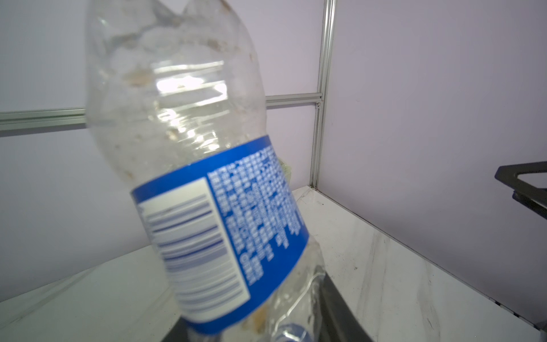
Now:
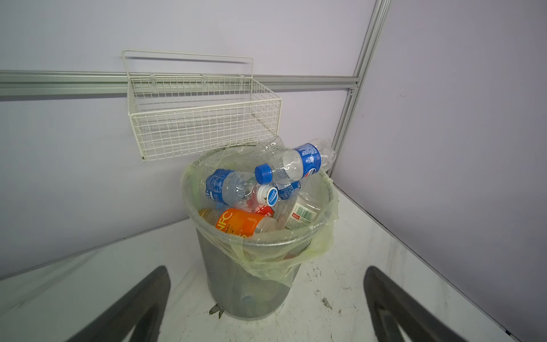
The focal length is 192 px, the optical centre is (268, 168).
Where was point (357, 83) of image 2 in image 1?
[321, 97]
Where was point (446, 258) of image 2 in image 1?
[429, 241]
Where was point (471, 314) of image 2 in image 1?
[455, 288]
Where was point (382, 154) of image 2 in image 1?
[353, 154]
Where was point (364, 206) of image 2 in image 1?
[349, 207]
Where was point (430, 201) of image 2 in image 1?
[401, 188]
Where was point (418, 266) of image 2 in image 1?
[401, 251]
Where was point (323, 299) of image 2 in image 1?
hidden
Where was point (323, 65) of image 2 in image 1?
[286, 86]
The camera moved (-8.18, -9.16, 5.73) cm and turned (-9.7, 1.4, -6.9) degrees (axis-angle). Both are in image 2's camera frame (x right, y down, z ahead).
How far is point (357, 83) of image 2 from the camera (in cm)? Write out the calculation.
Same point in image 1: (321, 97)
Lens distortion: small, but non-square pixels can throw off triangulation
Depth ≈ 70.3 cm
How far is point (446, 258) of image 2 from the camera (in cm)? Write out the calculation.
Same point in image 1: (429, 241)
Lens distortion: small, but non-square pixels can throw off triangulation
Depth ≈ 59.3 cm
